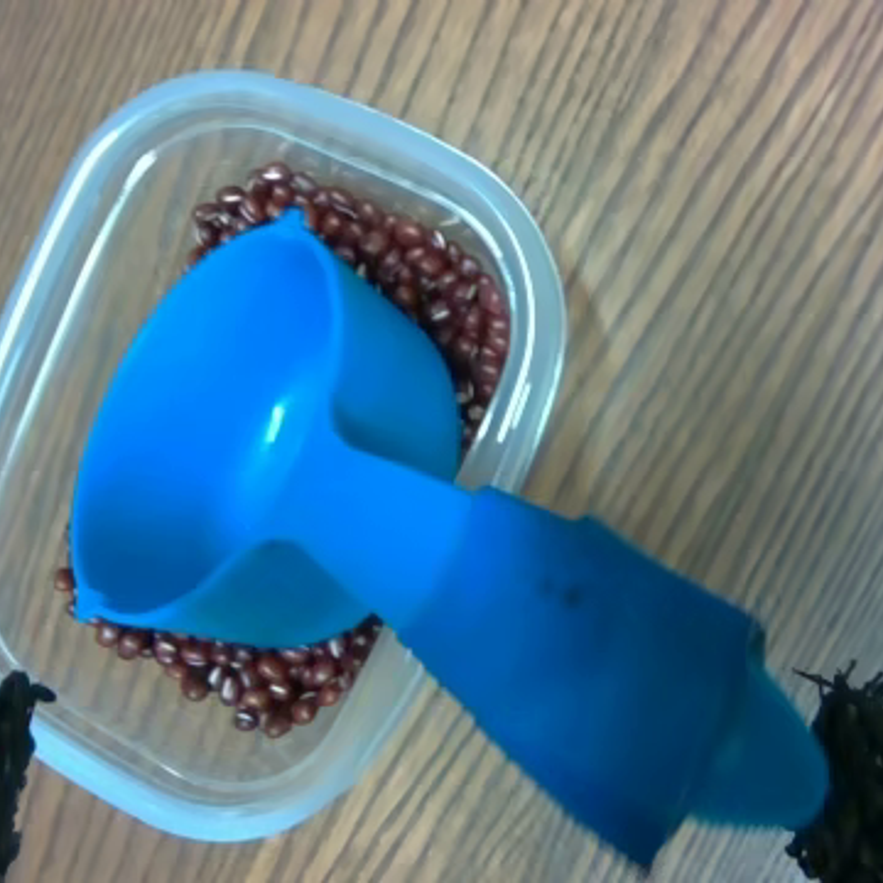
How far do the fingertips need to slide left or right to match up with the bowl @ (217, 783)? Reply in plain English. The off-center distance of the bowl from the gripper centerline is 0.047 m left.
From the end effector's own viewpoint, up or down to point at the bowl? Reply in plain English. To point right at the bowl, the image-frame shift for the gripper is down.
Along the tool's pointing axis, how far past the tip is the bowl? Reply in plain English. The remaining forward travel before the fingers are even with the bowl is 0.057 m.
